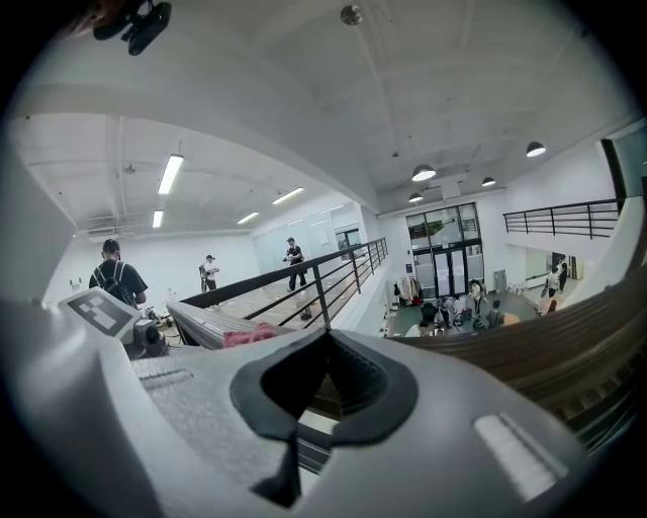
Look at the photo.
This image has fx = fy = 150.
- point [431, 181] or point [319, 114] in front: Point [319, 114].
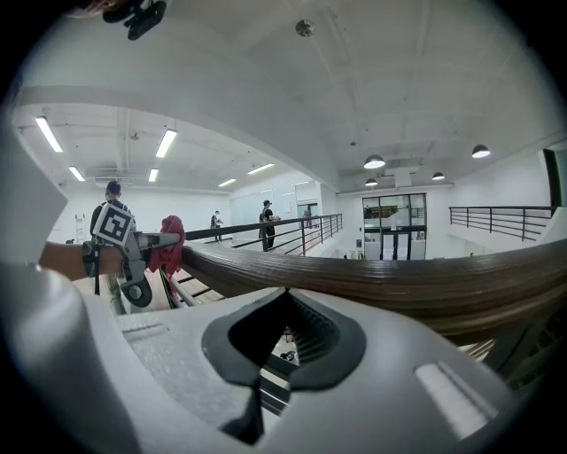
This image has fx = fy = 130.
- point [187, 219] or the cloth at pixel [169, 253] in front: The cloth at pixel [169, 253].
